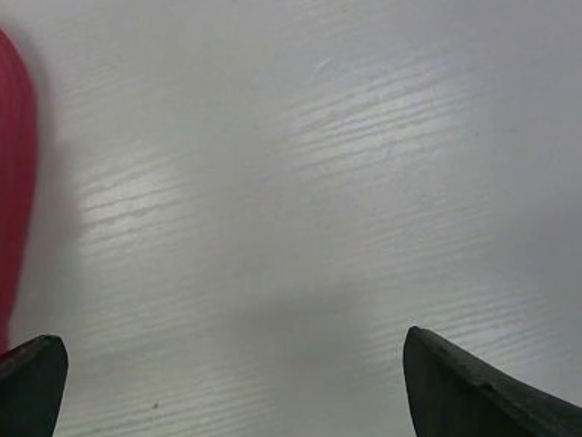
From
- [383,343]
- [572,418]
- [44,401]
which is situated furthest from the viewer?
[383,343]

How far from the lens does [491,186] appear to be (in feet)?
0.85

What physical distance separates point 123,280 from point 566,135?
200 millimetres

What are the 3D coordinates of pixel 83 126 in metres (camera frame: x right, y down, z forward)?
(-0.092, -0.040, 0.262)

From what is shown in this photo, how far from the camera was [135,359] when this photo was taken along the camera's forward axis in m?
0.26

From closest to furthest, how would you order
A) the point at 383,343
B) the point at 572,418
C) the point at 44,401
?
the point at 572,418 < the point at 44,401 < the point at 383,343

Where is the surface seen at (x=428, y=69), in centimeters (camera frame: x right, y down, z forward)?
(5.8, -6.2, 26.2)

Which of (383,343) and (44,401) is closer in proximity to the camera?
(44,401)

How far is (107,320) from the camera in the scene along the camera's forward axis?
0.851ft

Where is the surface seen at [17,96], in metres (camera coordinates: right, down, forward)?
(-0.113, -0.050, 0.242)

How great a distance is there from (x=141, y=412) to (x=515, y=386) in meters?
0.20

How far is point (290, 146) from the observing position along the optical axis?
0.856ft

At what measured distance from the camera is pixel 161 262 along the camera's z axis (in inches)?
10.23

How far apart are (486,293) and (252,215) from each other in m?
0.11

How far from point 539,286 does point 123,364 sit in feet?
0.61

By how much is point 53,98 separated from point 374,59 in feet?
0.46

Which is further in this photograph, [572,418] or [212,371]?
[212,371]

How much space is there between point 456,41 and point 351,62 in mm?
45

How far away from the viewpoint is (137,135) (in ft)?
0.86

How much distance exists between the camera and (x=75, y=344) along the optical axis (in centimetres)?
25.9

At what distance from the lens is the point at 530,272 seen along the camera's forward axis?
0.26 meters

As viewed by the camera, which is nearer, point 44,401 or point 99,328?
point 44,401

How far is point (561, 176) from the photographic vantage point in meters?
0.26
